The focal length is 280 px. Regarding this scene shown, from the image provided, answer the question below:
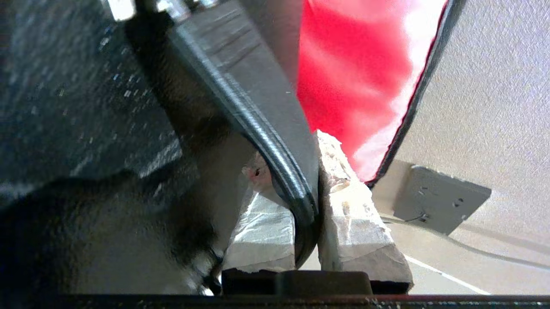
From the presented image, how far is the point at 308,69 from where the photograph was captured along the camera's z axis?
0.756 ft

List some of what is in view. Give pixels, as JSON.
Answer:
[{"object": "case", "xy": [64, 86]}]
